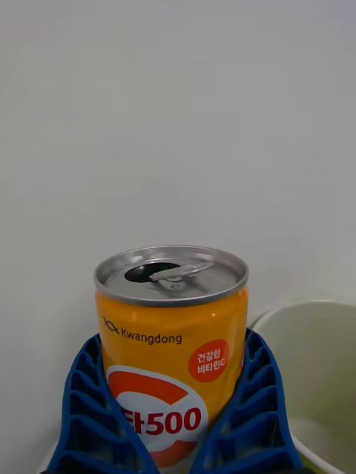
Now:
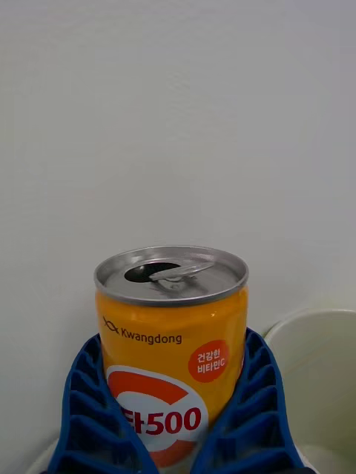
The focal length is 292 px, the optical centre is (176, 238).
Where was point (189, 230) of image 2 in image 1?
[186, 238]
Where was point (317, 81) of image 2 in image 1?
[298, 101]
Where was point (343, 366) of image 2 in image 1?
[323, 349]
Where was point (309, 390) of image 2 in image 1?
[294, 370]
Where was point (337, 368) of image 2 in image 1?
[319, 350]
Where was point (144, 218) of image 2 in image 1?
[147, 230]
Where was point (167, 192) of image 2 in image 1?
[166, 207]
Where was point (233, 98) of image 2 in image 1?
[222, 123]
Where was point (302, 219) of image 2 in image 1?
[287, 222]
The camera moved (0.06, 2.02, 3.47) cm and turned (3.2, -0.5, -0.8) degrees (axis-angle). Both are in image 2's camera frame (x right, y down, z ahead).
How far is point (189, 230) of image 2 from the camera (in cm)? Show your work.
Match in image 1: (186, 238)
Lens distortion: small
With the camera's turn undone = (186, 238) rotated by (-3.2, 0.5, 0.8) degrees = (188, 254)
Shift in y = 254 − 230 = 24 px
Pixels from centre = 254 − 238 = 16 px
Depth = (focal length × move down − pixels from centre × move ahead) / shift = (292 × 2.02 − 16 × 3.47) / 24 = (589.84 − 55.52) / 24 = 534.32 / 24 = 22.3 cm
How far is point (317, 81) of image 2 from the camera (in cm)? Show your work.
Match in image 1: (298, 101)
Lens distortion: small
With the camera's turn undone = (298, 101) rotated by (-3.2, 0.5, 0.8) degrees = (300, 122)
Shift in y = 122 − 81 = 41 px
Pixels from centre = 122 − 238 = -116 px
Depth = (focal length × move down − pixels from centre × move ahead) / shift = (292 × 2.02 − (-116) × 3.47) / 41 = (589.84 − (-402.52)) / 41 = 992.36 / 41 = 24.2 cm
